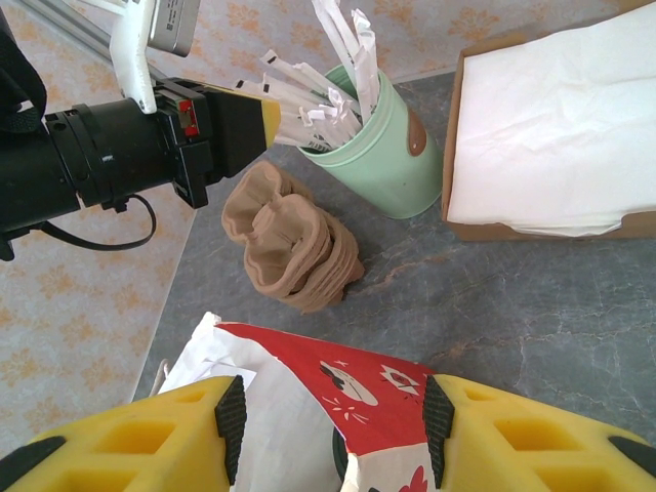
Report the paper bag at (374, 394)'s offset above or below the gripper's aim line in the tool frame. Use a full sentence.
In the end effector frame, the vertical misalignment between the approach axis and the paper bag at (374, 394) is 10 cm down.

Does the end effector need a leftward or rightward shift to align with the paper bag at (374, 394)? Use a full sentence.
The paper bag at (374, 394) is positioned to the gripper's right.

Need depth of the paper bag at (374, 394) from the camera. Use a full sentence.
The paper bag at (374, 394) is at a depth of 23 cm.

